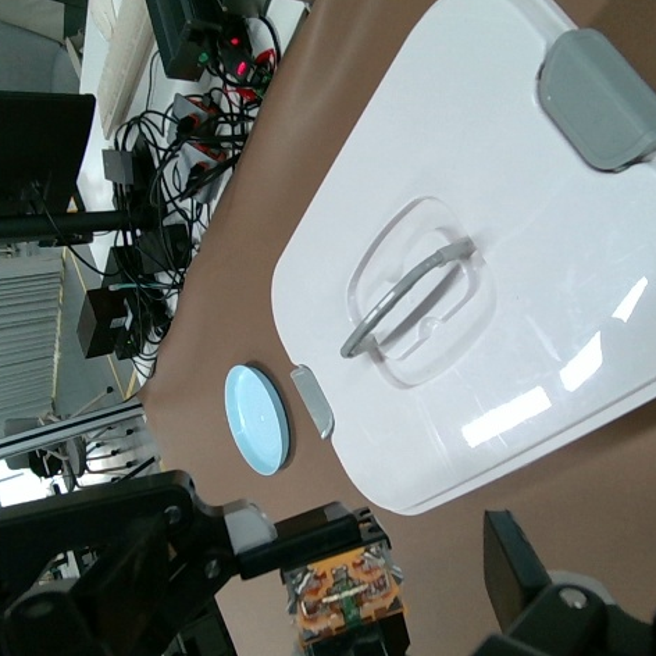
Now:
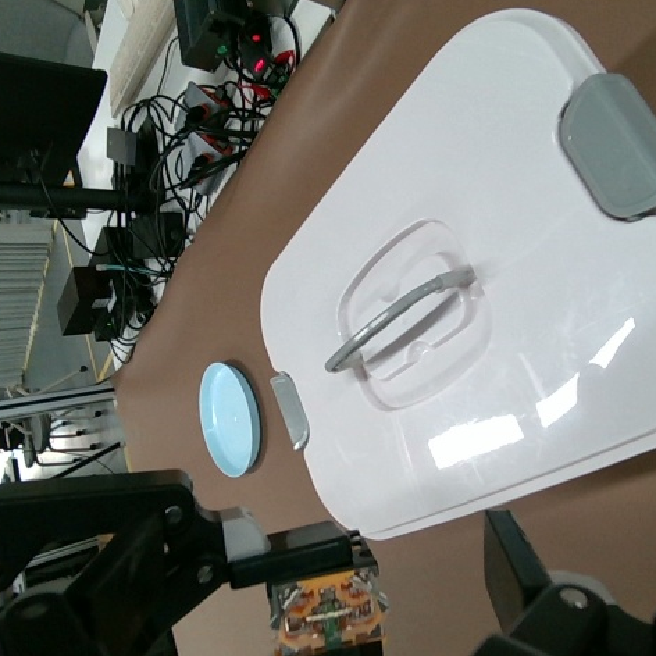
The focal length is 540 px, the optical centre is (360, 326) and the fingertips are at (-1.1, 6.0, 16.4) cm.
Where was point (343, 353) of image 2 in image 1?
[356, 337]
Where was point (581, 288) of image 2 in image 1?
[578, 243]
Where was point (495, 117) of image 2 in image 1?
[474, 87]
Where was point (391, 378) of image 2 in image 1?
[406, 357]
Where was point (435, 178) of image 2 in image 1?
[424, 155]
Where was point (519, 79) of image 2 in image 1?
[493, 47]
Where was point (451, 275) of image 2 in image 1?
[450, 248]
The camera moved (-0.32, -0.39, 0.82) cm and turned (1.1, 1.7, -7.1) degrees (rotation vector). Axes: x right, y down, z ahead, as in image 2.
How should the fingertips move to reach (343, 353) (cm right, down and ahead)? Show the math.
Match in image 1: (356, 337)
Lens distortion: small
Corrected for the turn = (356, 337) rotated by (-1.1, -1.7, 7.1) degrees = (338, 346)
Shift in y = 346 − 353 = -7 px, too small to triangulate
Depth ≈ 32.9 cm
Right of the camera = (x − centre x) × depth / focal length = (343 − 360) × 32.9 / 540 = -1.0 cm
Down from the camera = (y − centre y) × depth / focal length = (353 − 326) × 32.9 / 540 = 1.6 cm
Offset = (right, down, depth) − fingertips = (-1.0, 1.6, 32.9) − (-1.1, 6.0, 16.4) = (0.1, -4.4, 16.5) cm
Is that point where the fingertips would close? no
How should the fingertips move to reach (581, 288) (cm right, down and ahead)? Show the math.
Match in image 1: (578, 243)
Lens distortion: small
Corrected for the turn = (578, 243) rotated by (-1.1, -1.7, 7.1) degrees = (567, 281)
Shift in x = 567 − 581 = -14 px
Pixels from centre = 567 − 360 = 207 px
Depth = (focal length × move right − pixels from centre × move ahead) / shift = (540 × (-0.32) − 207 × 0.82) / (-14) = (-172.8 − 169.74) / (-14) = -342.54 / (-14) = 24.5 cm
Right of the camera = (x − centre x) × depth / focal length = (581 − 360) × 24.5 / 540 = 10.0 cm
Down from the camera = (y − centre y) × depth / focal length = (288 − 326) × 24.5 / 540 = -1.7 cm
Offset = (right, down, depth) − fingertips = (10.0, -1.7, 24.5) − (-1.1, 6.0, 16.4) = (11.1, -7.7, 8.1) cm
Is that point where the fingertips would close? no
